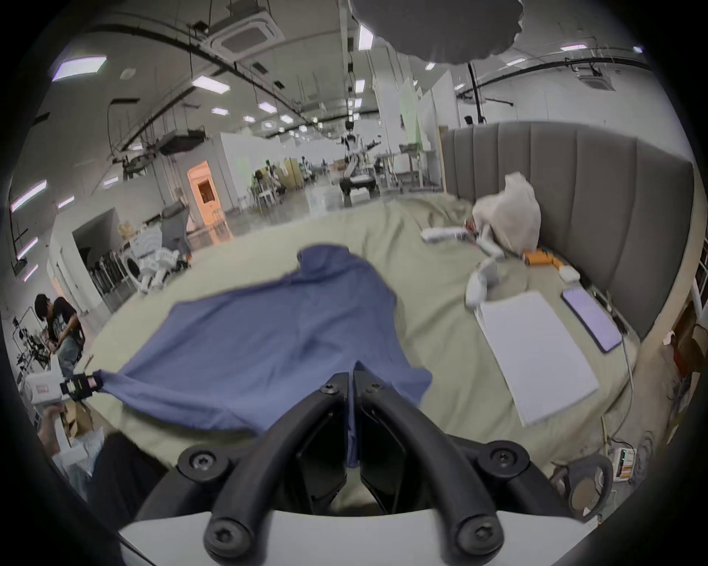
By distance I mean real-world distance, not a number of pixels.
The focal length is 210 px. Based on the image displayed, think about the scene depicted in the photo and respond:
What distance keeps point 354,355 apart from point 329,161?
23.552 feet

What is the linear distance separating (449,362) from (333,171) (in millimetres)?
7121

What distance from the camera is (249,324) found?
0.41 meters

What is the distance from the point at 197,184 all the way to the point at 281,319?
26.607 feet

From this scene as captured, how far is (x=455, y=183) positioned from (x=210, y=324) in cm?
111.8

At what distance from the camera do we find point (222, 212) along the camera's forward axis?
6.06 metres

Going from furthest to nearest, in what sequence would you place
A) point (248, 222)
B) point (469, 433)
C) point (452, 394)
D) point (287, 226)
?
point (248, 222)
point (287, 226)
point (452, 394)
point (469, 433)

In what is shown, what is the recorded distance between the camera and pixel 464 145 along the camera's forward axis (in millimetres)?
681

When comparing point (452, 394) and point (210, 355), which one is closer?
point (452, 394)

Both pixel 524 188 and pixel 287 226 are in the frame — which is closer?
pixel 524 188

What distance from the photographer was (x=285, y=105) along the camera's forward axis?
207.76 inches

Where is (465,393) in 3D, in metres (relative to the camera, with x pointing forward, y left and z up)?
(0.216, -0.139, -0.137)

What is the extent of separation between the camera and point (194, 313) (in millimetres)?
484

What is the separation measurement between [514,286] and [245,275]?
2.428ft

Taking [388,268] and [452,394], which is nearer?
[452,394]

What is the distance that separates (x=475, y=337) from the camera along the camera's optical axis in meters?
0.28

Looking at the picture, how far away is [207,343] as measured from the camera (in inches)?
14.77

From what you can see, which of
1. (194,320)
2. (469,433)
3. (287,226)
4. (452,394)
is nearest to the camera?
(469,433)

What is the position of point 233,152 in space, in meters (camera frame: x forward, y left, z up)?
(5.296, 4.006, 4.341)

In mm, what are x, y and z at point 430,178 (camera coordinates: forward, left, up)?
(3600, -1492, 2053)

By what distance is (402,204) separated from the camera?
92.8 centimetres

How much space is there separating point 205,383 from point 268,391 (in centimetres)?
14.6

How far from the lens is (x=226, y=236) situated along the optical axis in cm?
386.5
